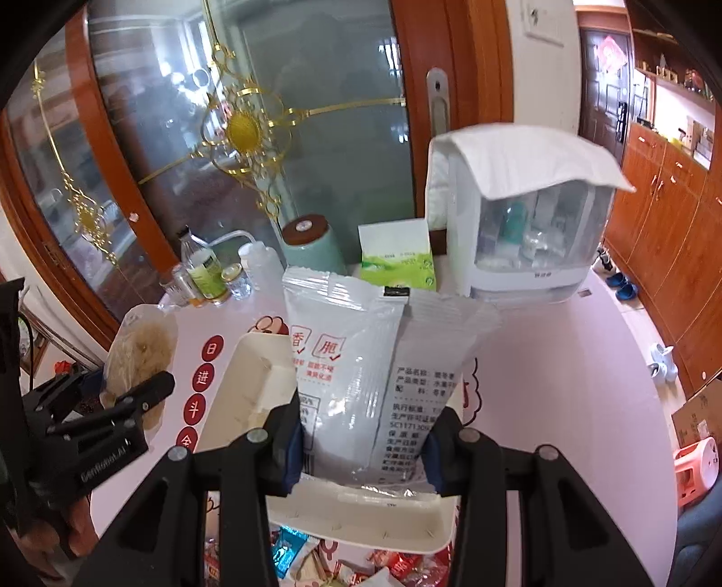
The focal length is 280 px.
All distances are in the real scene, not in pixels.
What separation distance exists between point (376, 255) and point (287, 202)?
0.22 metres

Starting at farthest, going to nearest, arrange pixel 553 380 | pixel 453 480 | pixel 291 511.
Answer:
pixel 553 380 > pixel 291 511 > pixel 453 480

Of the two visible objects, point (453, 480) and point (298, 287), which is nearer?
point (453, 480)

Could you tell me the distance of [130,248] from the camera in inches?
43.76

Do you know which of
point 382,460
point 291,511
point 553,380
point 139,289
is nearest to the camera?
point 382,460

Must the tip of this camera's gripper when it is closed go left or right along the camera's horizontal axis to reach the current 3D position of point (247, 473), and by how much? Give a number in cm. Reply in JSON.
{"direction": "left", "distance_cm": 3.1}

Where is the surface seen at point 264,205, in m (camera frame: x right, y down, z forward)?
(-0.199, -0.216, 0.509)

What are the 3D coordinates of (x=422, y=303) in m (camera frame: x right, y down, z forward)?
(0.019, -0.002, 0.085)

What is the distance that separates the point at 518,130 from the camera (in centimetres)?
25.0

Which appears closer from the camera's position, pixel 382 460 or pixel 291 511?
pixel 382 460

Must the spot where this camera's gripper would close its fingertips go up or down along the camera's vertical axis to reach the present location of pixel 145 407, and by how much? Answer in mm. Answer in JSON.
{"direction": "down", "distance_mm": 23}

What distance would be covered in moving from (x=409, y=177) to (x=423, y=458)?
50.4 centimetres

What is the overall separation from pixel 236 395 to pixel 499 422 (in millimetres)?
375

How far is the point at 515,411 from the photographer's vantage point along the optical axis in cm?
32.9

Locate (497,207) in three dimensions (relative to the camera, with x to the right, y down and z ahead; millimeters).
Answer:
(174, -133, 307)

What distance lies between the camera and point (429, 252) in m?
0.47

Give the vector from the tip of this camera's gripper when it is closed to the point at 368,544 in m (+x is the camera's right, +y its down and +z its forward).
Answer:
(0.005, 0.185, 0.062)

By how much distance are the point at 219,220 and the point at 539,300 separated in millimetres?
670

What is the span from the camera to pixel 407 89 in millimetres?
337

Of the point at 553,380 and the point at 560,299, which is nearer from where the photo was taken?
the point at 553,380

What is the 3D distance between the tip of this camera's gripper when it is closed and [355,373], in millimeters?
48

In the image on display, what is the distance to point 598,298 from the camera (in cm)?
41.7

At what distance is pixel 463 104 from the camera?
0.34 meters

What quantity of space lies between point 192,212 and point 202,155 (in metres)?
0.14

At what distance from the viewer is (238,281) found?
545 millimetres

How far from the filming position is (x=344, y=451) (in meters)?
0.09

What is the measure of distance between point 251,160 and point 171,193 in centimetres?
22.0
